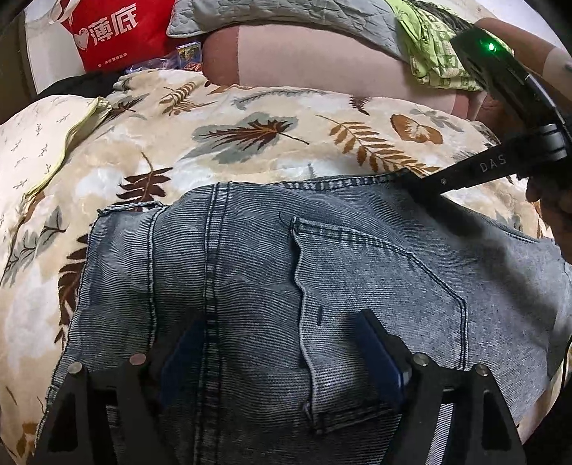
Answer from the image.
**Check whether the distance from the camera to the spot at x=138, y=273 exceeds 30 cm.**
No

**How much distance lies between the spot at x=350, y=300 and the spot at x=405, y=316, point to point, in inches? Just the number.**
1.5

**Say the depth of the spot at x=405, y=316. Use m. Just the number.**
0.122

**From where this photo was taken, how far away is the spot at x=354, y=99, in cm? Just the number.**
44.4

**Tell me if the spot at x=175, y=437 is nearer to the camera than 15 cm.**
Yes

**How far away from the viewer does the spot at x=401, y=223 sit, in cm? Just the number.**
17.3

